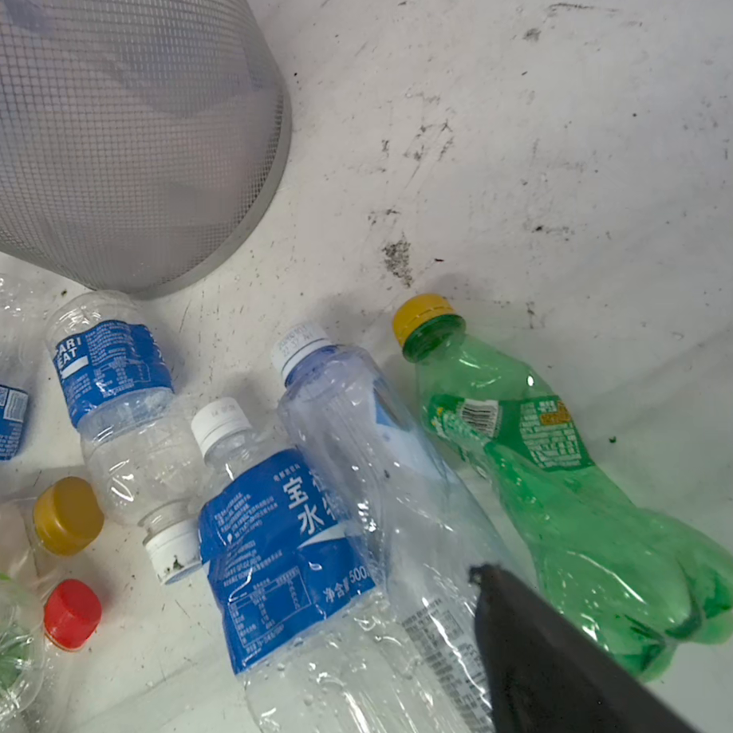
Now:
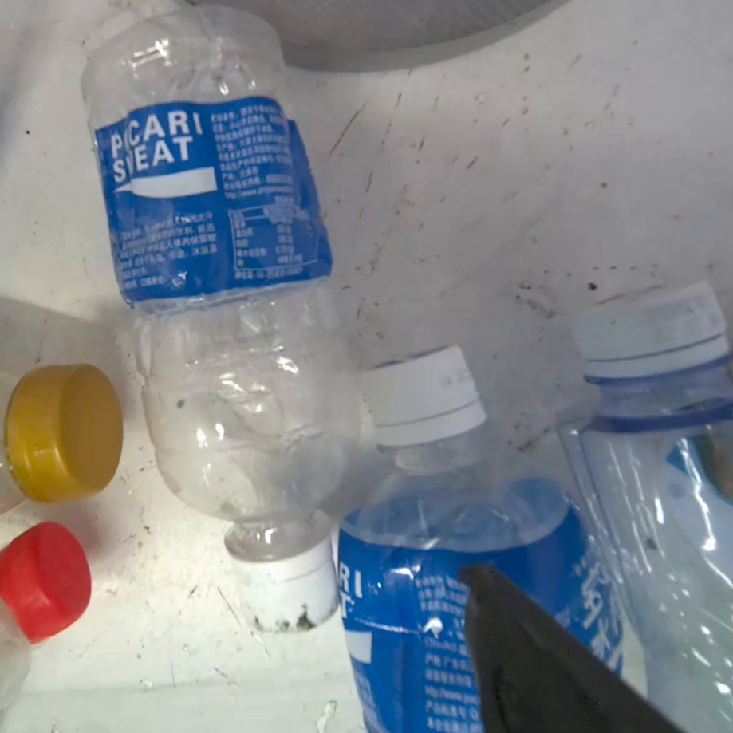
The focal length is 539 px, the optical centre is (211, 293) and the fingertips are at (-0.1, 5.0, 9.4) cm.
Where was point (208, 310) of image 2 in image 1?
[95, 417]
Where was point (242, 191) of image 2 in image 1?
[99, 360]
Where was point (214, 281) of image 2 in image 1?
[94, 403]
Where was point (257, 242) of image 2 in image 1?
[107, 379]
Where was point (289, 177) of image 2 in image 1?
[123, 348]
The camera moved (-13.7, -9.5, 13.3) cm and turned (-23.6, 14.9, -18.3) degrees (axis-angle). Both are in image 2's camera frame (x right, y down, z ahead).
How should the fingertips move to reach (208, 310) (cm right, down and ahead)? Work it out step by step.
Match in image 1: (95, 417)
Lens distortion: small
Without the rotation = (95, 417) rotated by (23.6, -14.9, 18.3) degrees = (-65, 123)
Parallax in x = -65 - 208 = -273 px
Pixels from centre = -65 - 211 = -276 px
Depth = (focal length * move right - pixels from centre * move ahead) / parallax = (539 * (-13.7) - (-276) * 13.3) / (-273) = (-7384.3 - (-3670.8)) / (-273) = -3713.5 / (-273) = 13.6 cm
Right of the camera = (x - centre x) * depth / focal length = (208 - 211) * 13.6 / 539 = -0.1 cm
Down from the camera = (y - centre y) * depth / focal length = (310 - 293) * 13.6 / 539 = 0.4 cm
Offset = (right, down, depth) - fingertips = (-0.1, 0.4, 13.6) - (-0.1, 5.0, 9.4) = (0.0, -4.6, 4.2) cm
Between the fingers? no
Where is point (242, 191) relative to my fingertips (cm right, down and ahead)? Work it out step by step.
Match in image 1: (99, 360)
Lens distortion: small
Without the rotation = (99, 360) rotated by (23.6, -14.9, 18.3) degrees = (-49, 60)
Parallax in x = -49 - 242 = -291 px
Pixels from centre = -49 - 211 = -260 px
Depth = (focal length * move right - pixels from centre * move ahead) / parallax = (539 * (-13.7) - (-260) * 13.3) / (-291) = (-7384.3 - (-3458)) / (-291) = -3926.3 / (-291) = 13.5 cm
Right of the camera: about 0.8 cm
Down from the camera: about -2.4 cm
Offset = (right, down, depth) - fingertips = (0.8, -2.4, 13.5) - (-0.1, 5.0, 9.4) = (0.9, -7.4, 4.1) cm
Between the fingers? no
